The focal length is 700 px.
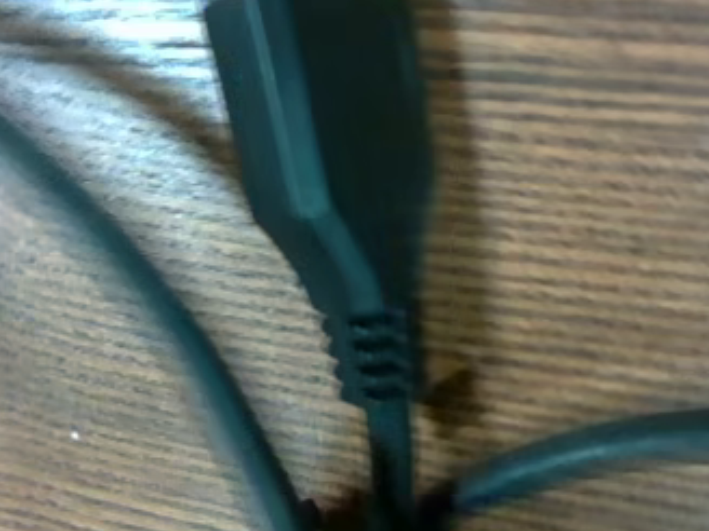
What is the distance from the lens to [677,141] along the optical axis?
0.075 metres

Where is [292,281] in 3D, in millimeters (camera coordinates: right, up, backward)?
(-8, -2, -90)

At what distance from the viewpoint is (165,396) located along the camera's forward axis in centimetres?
9.9

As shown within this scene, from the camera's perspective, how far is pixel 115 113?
0.291 feet

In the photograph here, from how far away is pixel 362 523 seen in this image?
95 millimetres

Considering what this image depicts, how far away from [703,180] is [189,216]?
0.061m

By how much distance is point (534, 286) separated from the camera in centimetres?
8.3

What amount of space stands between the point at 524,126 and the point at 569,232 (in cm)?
1.3

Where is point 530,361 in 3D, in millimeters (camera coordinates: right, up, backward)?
(22, -12, -85)

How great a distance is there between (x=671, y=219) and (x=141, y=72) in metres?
0.064

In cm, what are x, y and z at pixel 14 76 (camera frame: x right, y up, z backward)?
(-4.3, 2.4, -9.1)

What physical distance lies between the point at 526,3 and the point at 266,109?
3.0 centimetres

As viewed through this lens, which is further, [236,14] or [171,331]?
[171,331]

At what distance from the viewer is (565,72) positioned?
0.075 meters

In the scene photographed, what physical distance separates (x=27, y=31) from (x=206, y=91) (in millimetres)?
24

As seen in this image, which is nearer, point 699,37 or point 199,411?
point 699,37

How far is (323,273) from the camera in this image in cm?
7.3

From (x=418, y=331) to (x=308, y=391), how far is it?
1.8 cm

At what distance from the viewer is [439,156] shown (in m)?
0.081

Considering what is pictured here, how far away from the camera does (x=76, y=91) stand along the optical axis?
8.9cm

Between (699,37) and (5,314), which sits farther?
(5,314)
